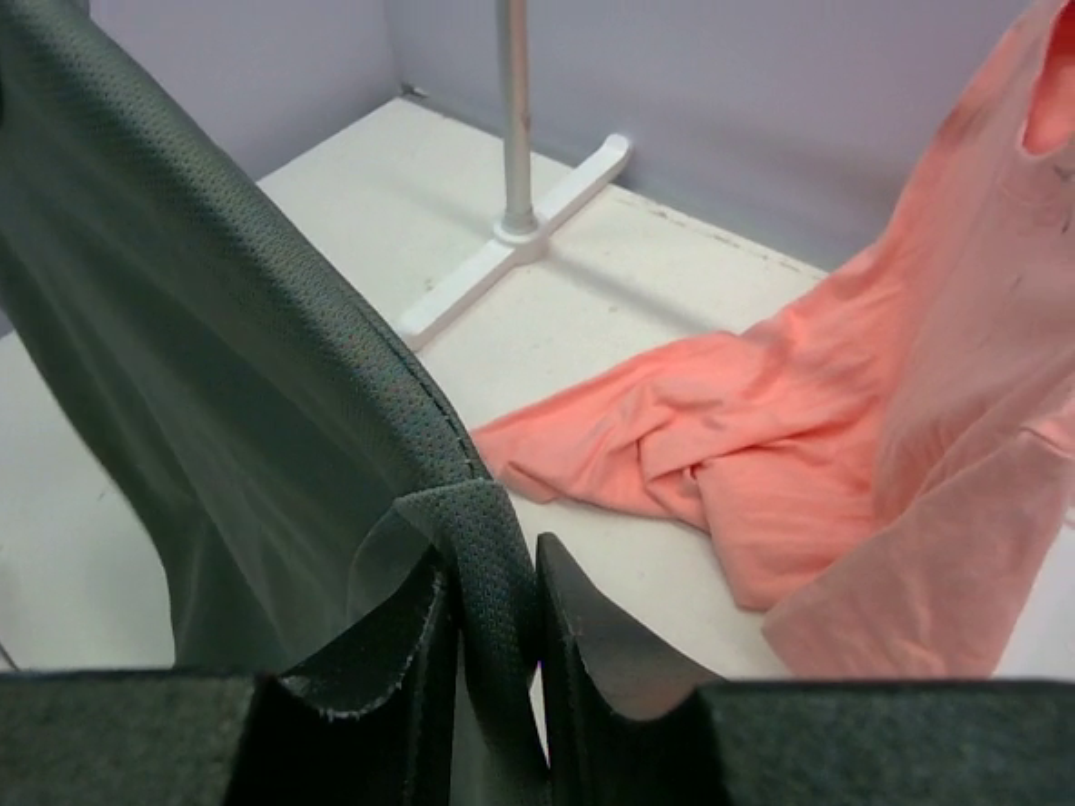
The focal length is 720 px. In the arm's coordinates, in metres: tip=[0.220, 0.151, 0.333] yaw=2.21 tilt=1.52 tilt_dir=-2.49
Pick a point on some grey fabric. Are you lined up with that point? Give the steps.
Grey fabric: pixel (258, 412)
Where the gripper would land if it went straight down: (501, 532)
Error right in the image ≈ -0.049 m
Error up in the image ≈ 0.021 m
Image right, in the arm's axes = (cos(yaw), sin(yaw)) = (cos(2.21), sin(2.21)) = (-0.597, 0.803)
Image up, in the arm's axes = (-sin(yaw), cos(yaw)) = (-0.803, -0.597)
Move = error right × image right + error up × image up = -0.049 × (-0.597, 0.803) + 0.021 × (-0.803, -0.597) = (0.012, -0.052) m
Goal = tip + move = (0.220, 0.151) + (0.012, -0.052) = (0.232, 0.099) m
Distance to move = √(0.012² + (-0.052)²) = 0.053 m
Lined up (within 0.02 m)? 0.053 ≥ 0.02, so no
